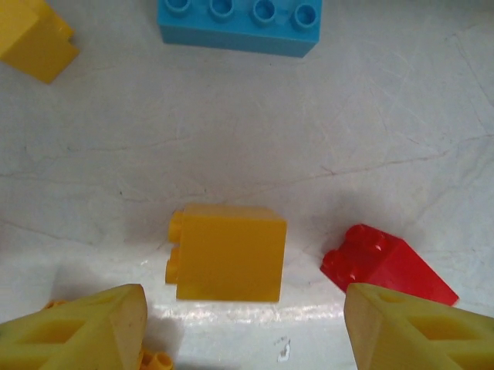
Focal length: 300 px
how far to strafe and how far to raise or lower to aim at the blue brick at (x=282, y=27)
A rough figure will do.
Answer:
Right 1 cm, then up 8 cm.
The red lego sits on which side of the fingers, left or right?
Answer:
Right.
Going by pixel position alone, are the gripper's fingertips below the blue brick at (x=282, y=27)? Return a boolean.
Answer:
True.
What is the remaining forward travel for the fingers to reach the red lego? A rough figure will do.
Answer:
Approx. 3 cm.
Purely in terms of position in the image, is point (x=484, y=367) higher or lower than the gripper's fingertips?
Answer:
Lower.
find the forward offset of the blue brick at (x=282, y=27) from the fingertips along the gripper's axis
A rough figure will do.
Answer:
Approx. 7 cm.
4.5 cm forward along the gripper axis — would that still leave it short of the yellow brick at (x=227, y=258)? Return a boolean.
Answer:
False
